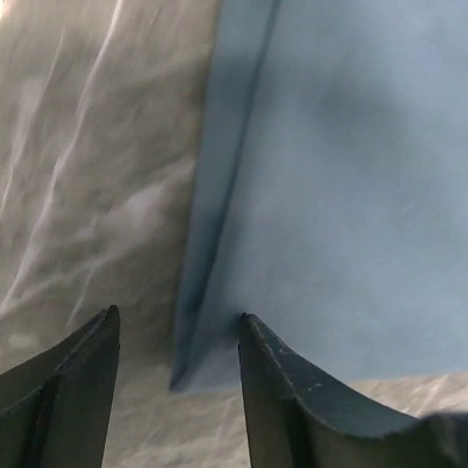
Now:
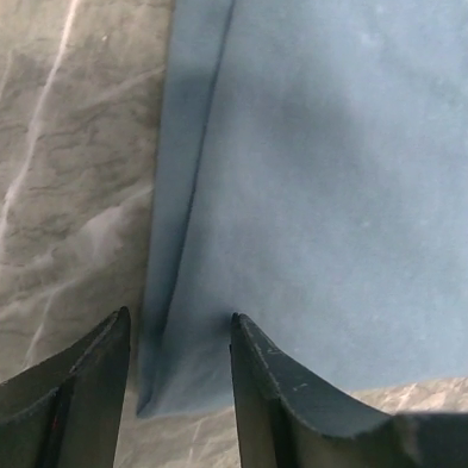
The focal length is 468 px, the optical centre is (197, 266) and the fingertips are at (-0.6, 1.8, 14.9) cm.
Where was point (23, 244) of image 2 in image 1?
[67, 217]
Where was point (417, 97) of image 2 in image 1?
[464, 80]
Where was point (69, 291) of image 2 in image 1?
[110, 264]
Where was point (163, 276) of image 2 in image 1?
[201, 256]
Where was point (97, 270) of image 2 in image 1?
[137, 246]
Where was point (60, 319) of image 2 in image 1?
[99, 292]
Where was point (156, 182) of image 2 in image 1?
[199, 161]
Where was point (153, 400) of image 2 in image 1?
[187, 375]
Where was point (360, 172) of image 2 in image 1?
[401, 156]
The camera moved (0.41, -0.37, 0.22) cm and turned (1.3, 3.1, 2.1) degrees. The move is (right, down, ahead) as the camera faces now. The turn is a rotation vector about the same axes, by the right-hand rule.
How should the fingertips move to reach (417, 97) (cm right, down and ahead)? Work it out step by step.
In image 1: (464, 80)
Lens distortion: small
Without the rotation = (464, 80) rotated by (-1.3, -3.1, -2.1) degrees = (423, 88)
Disparity in y = 88 − 97 = -9 px, too small to triangulate
Estimated depth ≈ 15.8 cm
Right of the camera = (x − centre x) × depth / focal length = (417 − 197) × 15.8 / 468 = 7.4 cm
Down from the camera = (y − centre y) × depth / focal length = (97 − 266) × 15.8 / 468 = -5.7 cm
From the fingertips = (right, down, depth) − fingertips = (7.4, -5.7, 15.8) − (-0.6, 1.8, 14.9) = (8.0, -7.5, 0.9) cm
Between the fingers? no
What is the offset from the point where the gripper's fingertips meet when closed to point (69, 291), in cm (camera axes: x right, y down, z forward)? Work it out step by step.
In image 1: (110, 264)
Lens distortion: small
Without the rotation = (110, 264) rotated by (-1.3, -3.1, -2.1) degrees = (84, 278)
Disparity in x = 84 − 69 = 15 px
Pixels from centre = 84 − 197 = -113 px
Depth = (focal length × move right − pixels from centre × move ahead) / disparity = (468 × 0.41 − (-113) × 0.22) / 15 = (191.88 − (-24.86)) / 15 = 216.74 / 15 = 14.4 cm
Right of the camera = (x − centre x) × depth / focal length = (69 − 197) × 14.4 / 468 = -3.9 cm
Down from the camera = (y − centre y) × depth / focal length = (291 − 266) × 14.4 / 468 = 0.8 cm
From the fingertips = (right, down, depth) − fingertips = (-3.9, 0.8, 14.4) − (-0.6, 1.8, 14.9) = (-3.3, -1.0, -0.5) cm
Between the fingers? maybe
